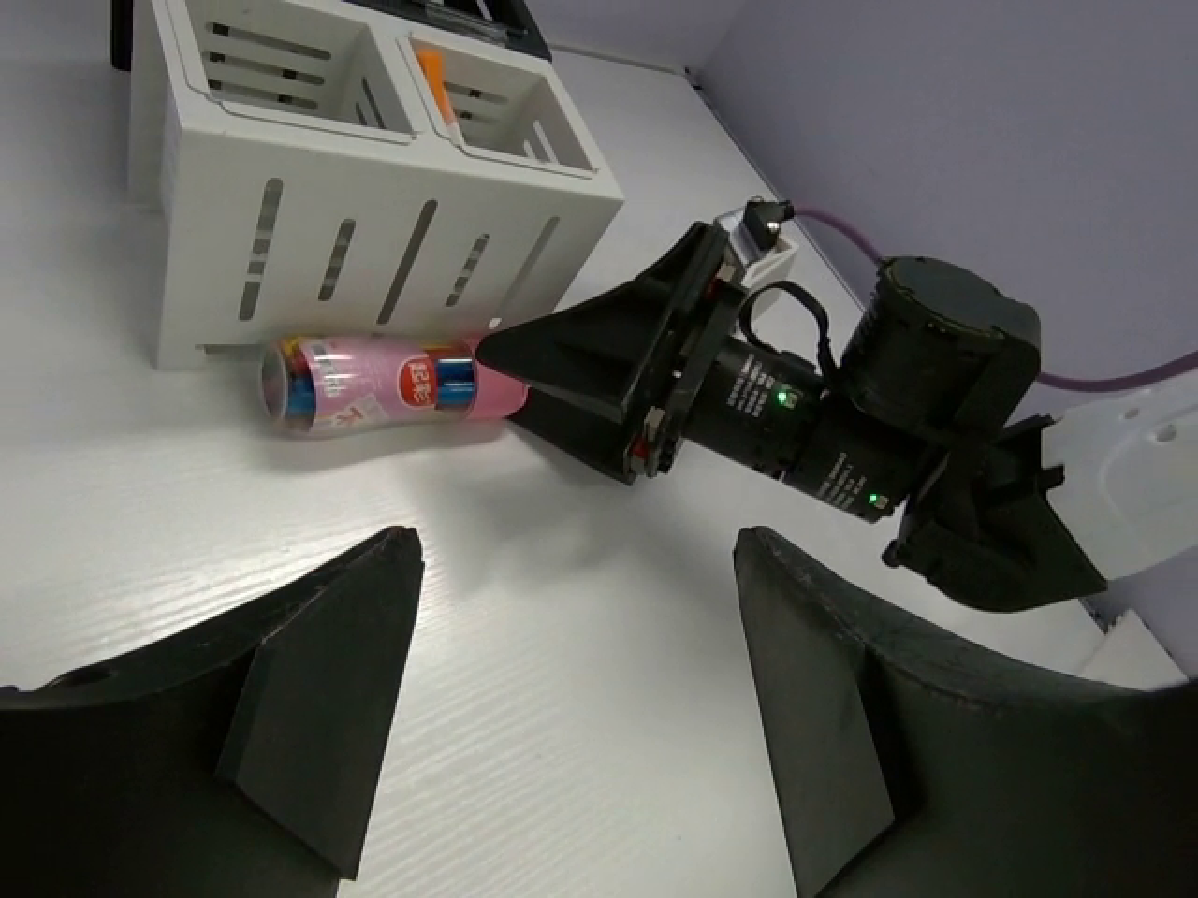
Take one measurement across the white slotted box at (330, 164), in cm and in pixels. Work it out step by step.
Real size ≈ 22.7 cm
Edges: (130, 188), (589, 134)
Size in the image = √((589 − 130)² + (188 − 134)²) = 462 px
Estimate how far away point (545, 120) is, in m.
0.379
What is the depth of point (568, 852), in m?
0.300
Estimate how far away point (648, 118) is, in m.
0.711
